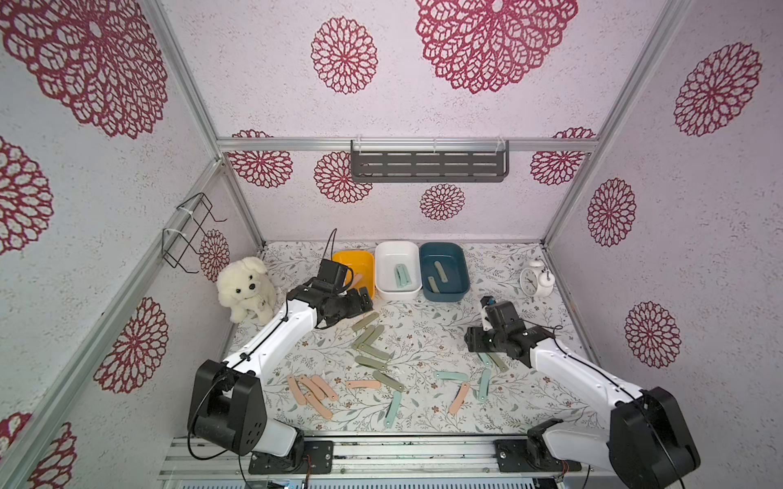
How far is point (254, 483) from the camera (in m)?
0.732
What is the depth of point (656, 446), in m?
0.411
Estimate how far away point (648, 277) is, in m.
0.802
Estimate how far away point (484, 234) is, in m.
1.272
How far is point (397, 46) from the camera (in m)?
0.767
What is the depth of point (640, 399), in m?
0.446
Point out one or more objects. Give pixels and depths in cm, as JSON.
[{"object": "white plastic storage box", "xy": [398, 263], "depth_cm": 115.5}, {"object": "white twin-bell alarm clock", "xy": [536, 283], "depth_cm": 98.5}, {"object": "teal plastic storage box", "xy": [453, 258], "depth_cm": 115.6}, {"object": "white plush dog toy", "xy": [244, 287], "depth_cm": 88.1}]
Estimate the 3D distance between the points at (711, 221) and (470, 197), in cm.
64.2
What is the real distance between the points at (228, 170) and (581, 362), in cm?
110.1
